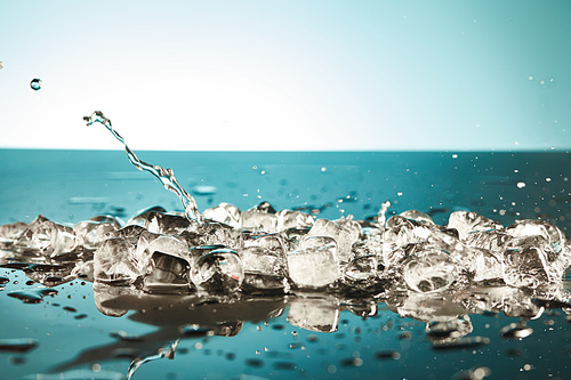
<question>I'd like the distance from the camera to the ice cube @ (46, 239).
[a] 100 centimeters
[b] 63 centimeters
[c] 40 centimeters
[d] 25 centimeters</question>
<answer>[c]</answer>
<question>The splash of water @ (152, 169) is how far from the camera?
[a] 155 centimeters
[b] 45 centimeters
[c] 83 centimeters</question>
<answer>[b]</answer>
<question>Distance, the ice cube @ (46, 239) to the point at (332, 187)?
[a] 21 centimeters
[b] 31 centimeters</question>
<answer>[a]</answer>
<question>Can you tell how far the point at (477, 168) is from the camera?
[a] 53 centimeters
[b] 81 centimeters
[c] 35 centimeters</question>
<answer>[a]</answer>
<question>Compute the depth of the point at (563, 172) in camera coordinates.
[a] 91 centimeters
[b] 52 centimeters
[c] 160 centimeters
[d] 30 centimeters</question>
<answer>[b]</answer>
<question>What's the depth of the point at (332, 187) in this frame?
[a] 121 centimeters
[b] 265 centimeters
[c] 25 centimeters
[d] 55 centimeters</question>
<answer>[d]</answer>
